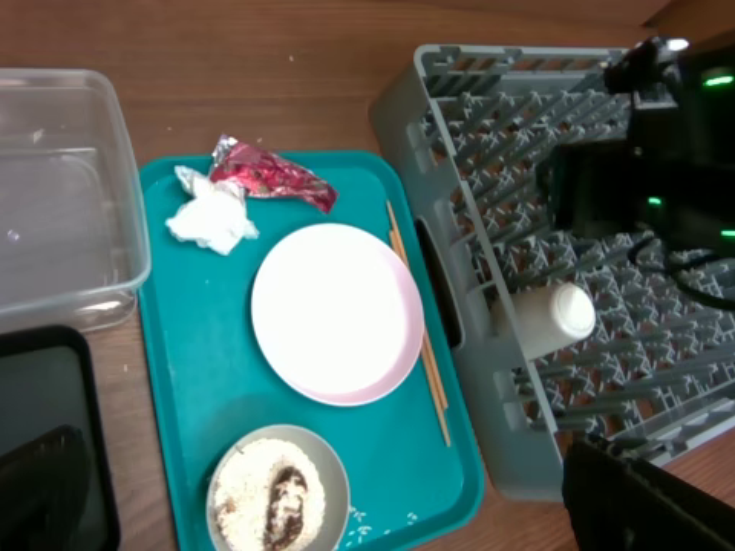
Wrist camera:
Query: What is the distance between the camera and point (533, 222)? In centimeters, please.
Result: 65.0 cm.
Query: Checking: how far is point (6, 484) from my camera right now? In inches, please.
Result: 2.7 in.
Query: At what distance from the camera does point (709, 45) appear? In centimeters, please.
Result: 26.1 cm.
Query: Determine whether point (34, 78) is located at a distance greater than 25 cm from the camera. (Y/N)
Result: Y.
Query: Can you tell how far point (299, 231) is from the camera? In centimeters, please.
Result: 50.7 cm.
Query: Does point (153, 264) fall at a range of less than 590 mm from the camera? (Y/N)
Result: Y.
